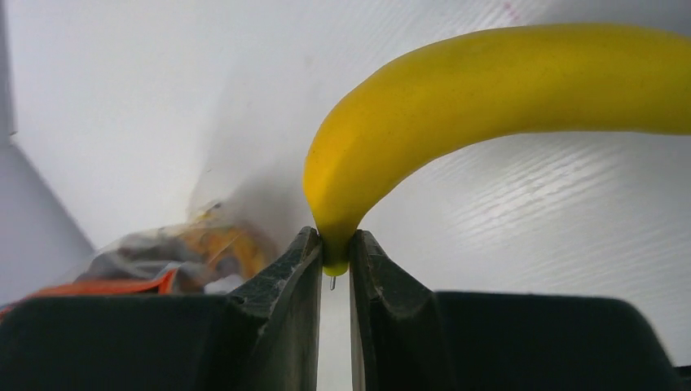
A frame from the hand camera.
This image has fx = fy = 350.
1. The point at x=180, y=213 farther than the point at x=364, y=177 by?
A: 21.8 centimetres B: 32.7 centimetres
B
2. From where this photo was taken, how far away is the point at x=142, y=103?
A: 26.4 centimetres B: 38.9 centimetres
B
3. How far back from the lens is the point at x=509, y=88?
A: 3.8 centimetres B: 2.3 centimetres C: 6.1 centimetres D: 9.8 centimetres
D
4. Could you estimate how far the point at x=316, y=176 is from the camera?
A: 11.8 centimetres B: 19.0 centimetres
A
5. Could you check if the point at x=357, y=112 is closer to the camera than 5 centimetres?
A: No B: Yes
A
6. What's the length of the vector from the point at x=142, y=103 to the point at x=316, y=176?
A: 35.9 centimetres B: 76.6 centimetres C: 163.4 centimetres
A
